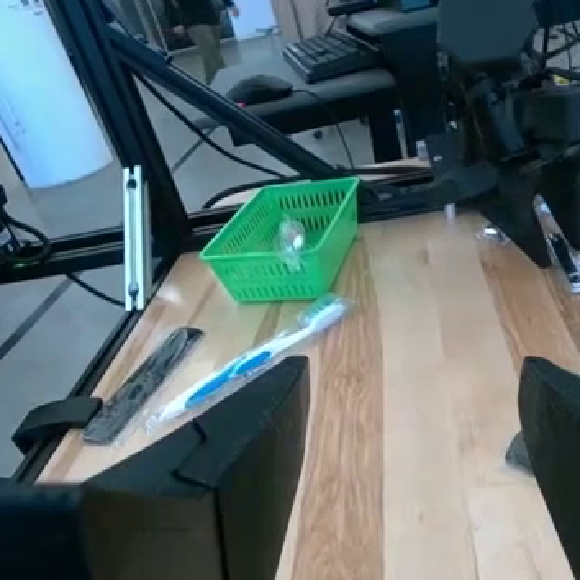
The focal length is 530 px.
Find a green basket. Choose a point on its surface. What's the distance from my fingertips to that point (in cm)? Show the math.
Where the fingertips would meet: at (416, 377), depth ≈ 10.9 cm
Green basket: at (256, 276), depth ≈ 45.4 cm
Ahead = object depth - fingertip depth = 45.4 - 10.9 = 34.5 cm
Right of the fingertips ≈ -10.2 cm
Down from the fingertips ≈ -2.7 cm
Distance = sqrt(ahead^2 + right^2 + down^2) = sqrt(34.5^2 + (-10.2)^2 + (-2.7)^2) = 36.1 cm
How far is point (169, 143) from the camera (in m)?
0.57
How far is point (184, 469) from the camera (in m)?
0.06
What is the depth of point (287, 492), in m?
0.09
